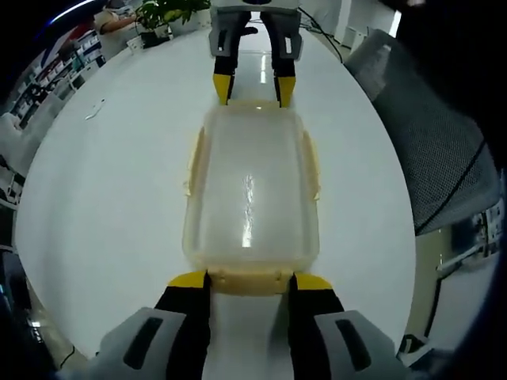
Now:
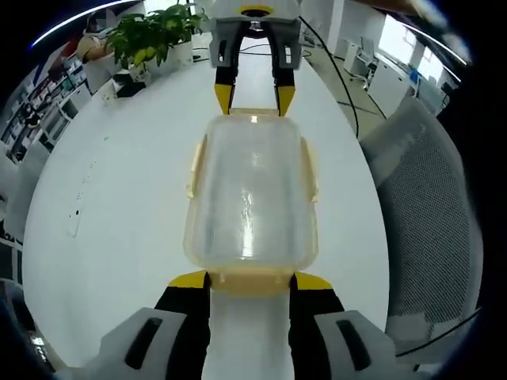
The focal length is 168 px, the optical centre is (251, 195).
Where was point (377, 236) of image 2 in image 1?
[362, 101]
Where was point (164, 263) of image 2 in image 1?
[181, 92]
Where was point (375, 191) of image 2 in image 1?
[356, 83]
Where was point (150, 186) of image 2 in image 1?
[179, 67]
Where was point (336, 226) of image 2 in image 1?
[322, 83]
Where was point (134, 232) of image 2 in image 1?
[159, 86]
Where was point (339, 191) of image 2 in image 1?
[323, 73]
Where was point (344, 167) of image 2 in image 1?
[327, 67]
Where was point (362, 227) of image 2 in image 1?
[346, 91]
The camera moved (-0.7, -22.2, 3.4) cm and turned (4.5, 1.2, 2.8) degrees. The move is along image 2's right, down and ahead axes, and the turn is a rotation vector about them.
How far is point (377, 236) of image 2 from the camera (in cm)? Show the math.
In image 1: (362, 101)
Lens distortion: too large to triangulate
Estimated depth ≈ 19.7 cm
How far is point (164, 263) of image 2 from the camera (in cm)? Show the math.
In image 1: (181, 92)
Lens distortion: too large to triangulate
Estimated depth ≈ 18.1 cm
